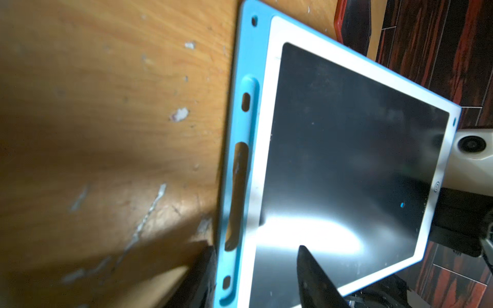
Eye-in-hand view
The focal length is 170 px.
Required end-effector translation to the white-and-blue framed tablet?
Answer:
Right by 7.0 cm; up by 4.4 cm; forward by 5.9 cm
